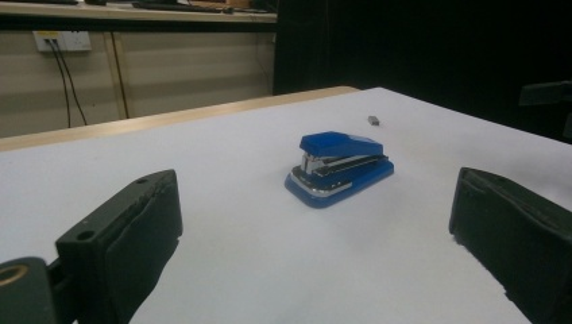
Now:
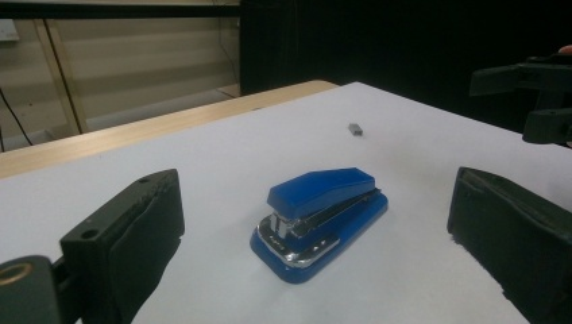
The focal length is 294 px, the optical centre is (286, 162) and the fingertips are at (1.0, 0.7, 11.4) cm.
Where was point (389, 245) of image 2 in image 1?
[392, 194]
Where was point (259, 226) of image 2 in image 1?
[291, 171]
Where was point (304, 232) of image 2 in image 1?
[325, 173]
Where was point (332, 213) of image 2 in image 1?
[348, 165]
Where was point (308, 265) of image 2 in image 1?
[326, 195]
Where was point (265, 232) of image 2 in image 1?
[296, 173]
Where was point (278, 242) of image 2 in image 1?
[306, 179]
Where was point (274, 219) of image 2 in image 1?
[303, 161]
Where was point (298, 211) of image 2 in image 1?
[322, 151]
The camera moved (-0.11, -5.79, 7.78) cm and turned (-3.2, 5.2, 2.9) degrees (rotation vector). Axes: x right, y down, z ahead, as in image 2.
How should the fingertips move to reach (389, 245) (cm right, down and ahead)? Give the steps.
Same point in image 1: (392, 194)
Lens distortion: small
Corrected for the turn = (392, 194) rotated by (3.2, -5.2, -2.9) degrees = (363, 172)
Disparity in y = 172 - 245 = -73 px
Pixels from centre = 172 - 162 = 10 px
Depth = (focal length * move down - pixels from centre * move ahead) / disparity = (294 * (-5.79) - 10 * 7.78) / (-73) = (-1702.26 - 77.8) / (-73) = -1780.06 / (-73) = 24.4 cm
Right of the camera = (x - centre x) * depth / focal length = (389 - 286) * 24.4 / 294 = 8.5 cm
Down from the camera = (y - centre y) * depth / focal length = (245 - 162) * 24.4 / 294 = 6.9 cm
Offset = (right, down, depth) - fingertips = (8.5, 6.9, 24.4) - (1.0, 0.7, 11.4) = (7.5, 6.2, 13.0) cm
Between the fingers? no
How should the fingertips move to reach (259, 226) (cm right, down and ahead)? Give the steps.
Same point in image 1: (291, 171)
Lens distortion: small
Corrected for the turn = (291, 171) rotated by (3.2, -5.2, -2.9) degrees = (264, 155)
Disparity in y = 155 - 226 = -71 px
Pixels from centre = 155 - 162 = -7 px
Depth = (focal length * move down - pixels from centre * move ahead) / disparity = (294 * (-5.79) - (-7) * 7.78) / (-71) = (-1702.26 - (-54.46)) / (-71) = -1647.8 / (-71) = 23.2 cm
Right of the camera = (x - centre x) * depth / focal length = (259 - 286) * 23.2 / 294 = -2.1 cm
Down from the camera = (y - centre y) * depth / focal length = (226 - 162) * 23.2 / 294 = 5.1 cm
Offset = (right, down, depth) - fingertips = (-2.1, 5.1, 23.2) - (1.0, 0.7, 11.4) = (-3.1, 4.4, 11.8) cm
Between the fingers? no
